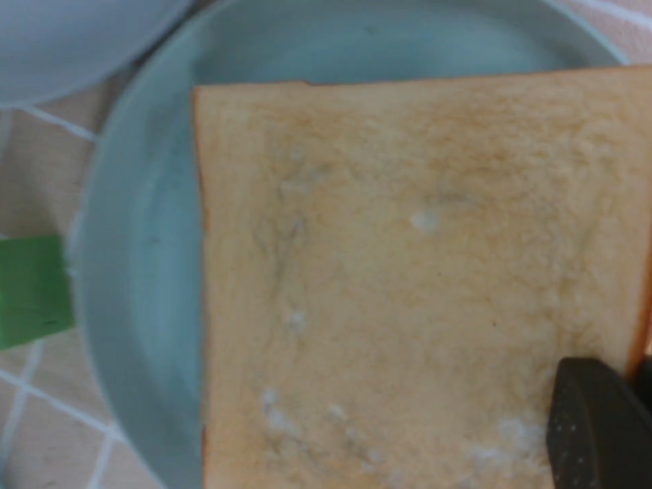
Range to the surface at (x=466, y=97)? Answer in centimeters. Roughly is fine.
11 cm
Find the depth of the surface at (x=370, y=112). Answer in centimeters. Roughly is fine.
12 cm
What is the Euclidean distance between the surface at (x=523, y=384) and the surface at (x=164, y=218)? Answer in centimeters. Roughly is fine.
14 cm
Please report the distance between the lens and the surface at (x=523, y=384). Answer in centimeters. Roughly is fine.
11 cm
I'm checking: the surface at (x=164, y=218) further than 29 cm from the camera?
no
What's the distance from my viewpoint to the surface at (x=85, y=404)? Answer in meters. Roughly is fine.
0.23 m
